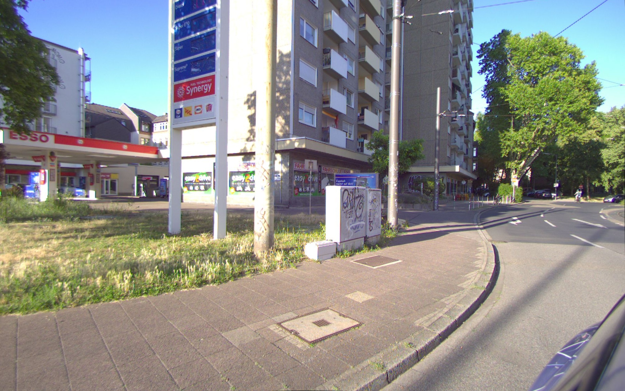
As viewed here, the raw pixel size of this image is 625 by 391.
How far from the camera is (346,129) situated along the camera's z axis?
27867 millimetres

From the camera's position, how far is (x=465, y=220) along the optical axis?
16.0 meters

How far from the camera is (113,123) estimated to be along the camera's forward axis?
62.6 metres

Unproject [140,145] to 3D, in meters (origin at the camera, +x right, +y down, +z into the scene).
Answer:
(-13.42, -3.55, 25.77)

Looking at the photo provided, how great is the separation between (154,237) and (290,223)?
3.96 meters

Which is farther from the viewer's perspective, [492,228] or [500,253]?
[492,228]

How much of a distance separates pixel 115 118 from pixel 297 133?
237 feet

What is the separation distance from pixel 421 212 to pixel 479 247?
1080 cm

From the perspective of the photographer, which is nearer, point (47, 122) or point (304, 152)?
point (304, 152)

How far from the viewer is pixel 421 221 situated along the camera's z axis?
43.9ft

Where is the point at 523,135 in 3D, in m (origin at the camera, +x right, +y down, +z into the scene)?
(30.30, -7.62, 45.57)

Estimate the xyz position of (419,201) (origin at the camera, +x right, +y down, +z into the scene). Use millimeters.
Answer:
(7603, 651, 22023)

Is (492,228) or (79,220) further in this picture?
(492,228)

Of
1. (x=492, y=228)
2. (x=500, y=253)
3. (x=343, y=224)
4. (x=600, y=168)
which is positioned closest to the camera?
(x=343, y=224)

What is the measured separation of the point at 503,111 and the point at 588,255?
6137 cm

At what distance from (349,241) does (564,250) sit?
606 cm

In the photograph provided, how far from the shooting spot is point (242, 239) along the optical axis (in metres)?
7.19

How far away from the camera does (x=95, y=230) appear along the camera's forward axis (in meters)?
8.26

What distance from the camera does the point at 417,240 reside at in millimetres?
8799

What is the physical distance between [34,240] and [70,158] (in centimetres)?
2810

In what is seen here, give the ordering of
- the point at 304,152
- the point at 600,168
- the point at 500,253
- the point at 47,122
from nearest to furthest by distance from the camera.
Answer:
the point at 500,253 → the point at 304,152 → the point at 47,122 → the point at 600,168

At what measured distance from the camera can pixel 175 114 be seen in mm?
8174

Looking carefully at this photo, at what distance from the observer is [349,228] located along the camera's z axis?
271 inches
